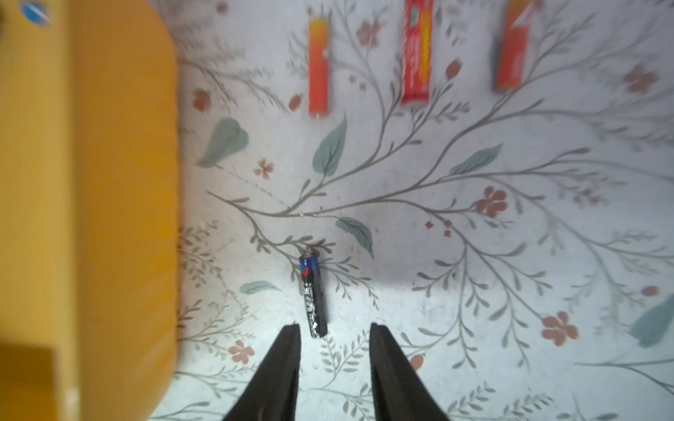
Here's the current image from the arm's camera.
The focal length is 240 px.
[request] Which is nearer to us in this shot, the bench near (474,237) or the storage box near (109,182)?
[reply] the storage box
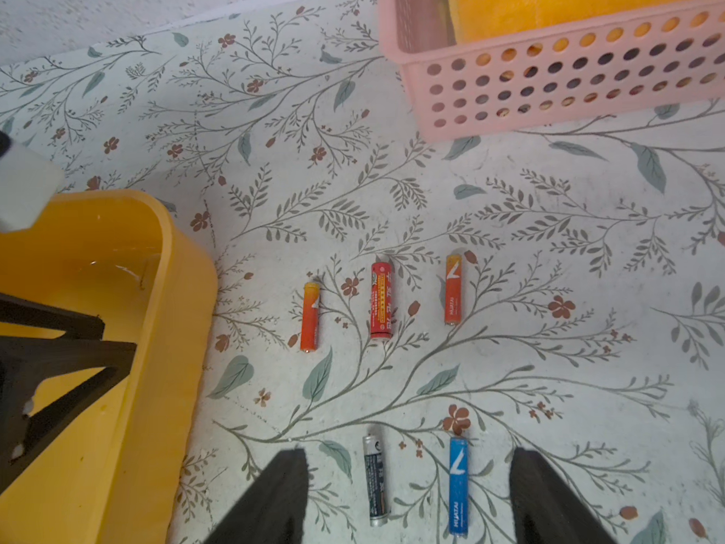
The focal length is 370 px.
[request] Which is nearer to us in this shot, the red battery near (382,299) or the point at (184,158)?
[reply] the red battery near (382,299)
